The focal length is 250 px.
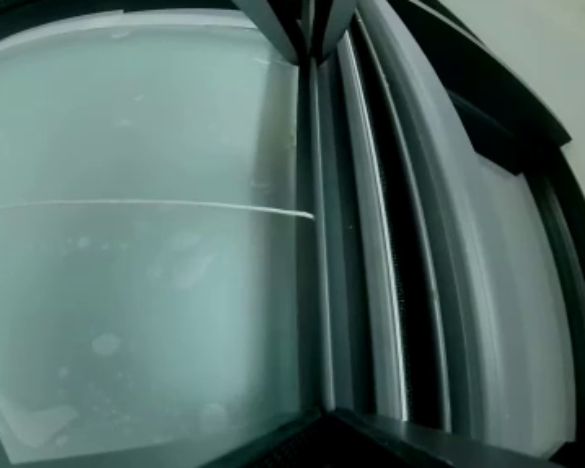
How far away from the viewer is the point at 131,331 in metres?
0.14

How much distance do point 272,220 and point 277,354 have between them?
9.6 centimetres

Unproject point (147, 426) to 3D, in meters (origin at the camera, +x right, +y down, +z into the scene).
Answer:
(-0.099, 0.116, 0.118)

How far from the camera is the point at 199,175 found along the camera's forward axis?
197mm

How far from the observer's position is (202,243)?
17.0 centimetres

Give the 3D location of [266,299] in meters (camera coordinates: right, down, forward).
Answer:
(-0.018, 0.042, 0.158)

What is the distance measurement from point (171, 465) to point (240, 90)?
33.0 cm

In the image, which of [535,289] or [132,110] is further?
[535,289]

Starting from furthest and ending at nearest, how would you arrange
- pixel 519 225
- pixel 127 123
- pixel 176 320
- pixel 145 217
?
1. pixel 519 225
2. pixel 127 123
3. pixel 145 217
4. pixel 176 320

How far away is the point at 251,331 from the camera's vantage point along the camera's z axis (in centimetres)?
14.8

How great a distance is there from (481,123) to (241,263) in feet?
2.18

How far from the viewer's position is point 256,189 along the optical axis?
199 mm

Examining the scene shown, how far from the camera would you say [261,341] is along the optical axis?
0.478ft

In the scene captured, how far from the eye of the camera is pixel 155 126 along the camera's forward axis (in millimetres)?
207

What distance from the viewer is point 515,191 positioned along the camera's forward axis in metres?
0.53

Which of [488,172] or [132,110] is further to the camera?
[488,172]

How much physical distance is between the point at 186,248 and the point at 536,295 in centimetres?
63.9

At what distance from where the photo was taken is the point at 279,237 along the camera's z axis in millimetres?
181

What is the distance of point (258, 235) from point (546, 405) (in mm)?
613

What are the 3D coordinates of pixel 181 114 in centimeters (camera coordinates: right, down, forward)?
(-10.2, -11.2, 22.1)

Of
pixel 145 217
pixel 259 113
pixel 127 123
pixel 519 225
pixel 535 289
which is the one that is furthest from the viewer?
pixel 519 225

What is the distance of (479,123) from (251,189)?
2.035 ft

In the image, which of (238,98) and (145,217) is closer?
(145,217)
